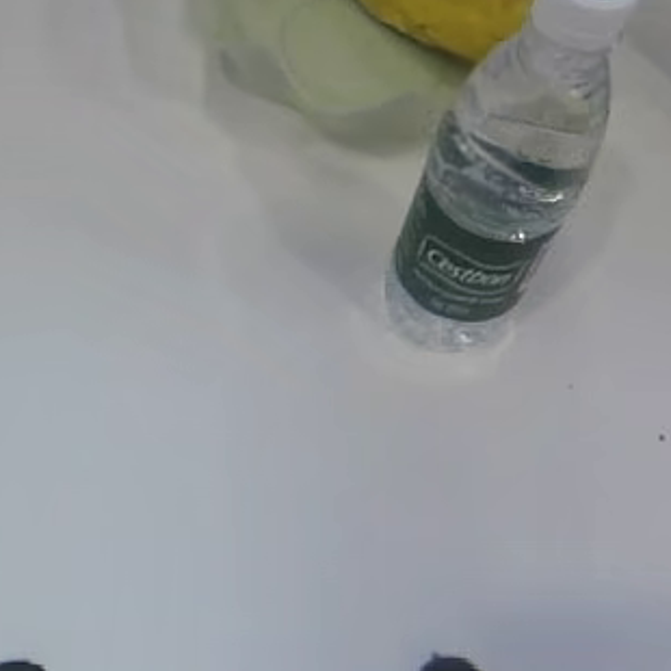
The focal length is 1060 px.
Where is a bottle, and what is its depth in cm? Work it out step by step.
Position in the image: (516, 146)
Edges: (445, 117), (582, 185)
Apparent size = √((582 − 445)² + (185 − 117)²) = 153 px
True size ≈ 5.8 cm
Distance = focal length × true size ÷ apparent size = 1060 × 5.8 ÷ 153 = 40.2 cm
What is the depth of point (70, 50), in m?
0.566
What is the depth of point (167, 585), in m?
0.430
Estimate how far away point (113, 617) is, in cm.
42.3
